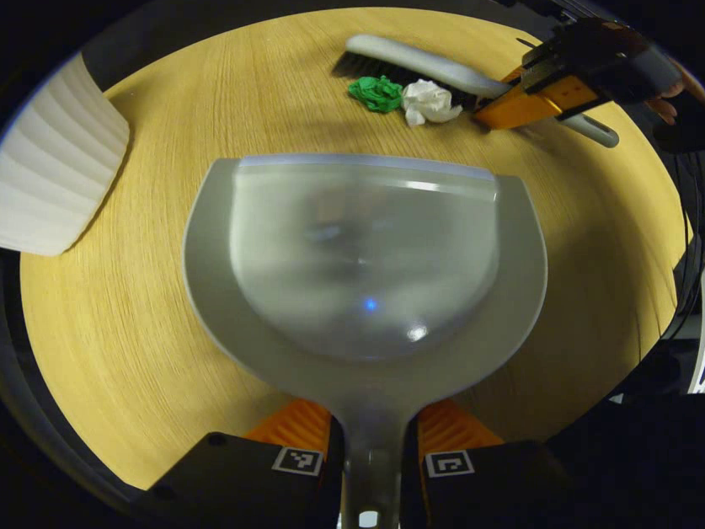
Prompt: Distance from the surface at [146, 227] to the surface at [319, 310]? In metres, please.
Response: 0.157

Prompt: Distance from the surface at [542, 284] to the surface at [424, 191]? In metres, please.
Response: 0.097

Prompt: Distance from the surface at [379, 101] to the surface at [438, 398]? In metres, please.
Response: 0.239

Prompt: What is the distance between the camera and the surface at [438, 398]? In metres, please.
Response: 0.104

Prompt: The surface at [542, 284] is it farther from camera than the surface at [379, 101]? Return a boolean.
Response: False

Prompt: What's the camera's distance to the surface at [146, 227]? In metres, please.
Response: 0.165

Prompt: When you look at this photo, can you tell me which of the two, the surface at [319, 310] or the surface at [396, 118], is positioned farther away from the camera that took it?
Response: surface at [396, 118]

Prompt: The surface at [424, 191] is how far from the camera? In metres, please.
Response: 0.164

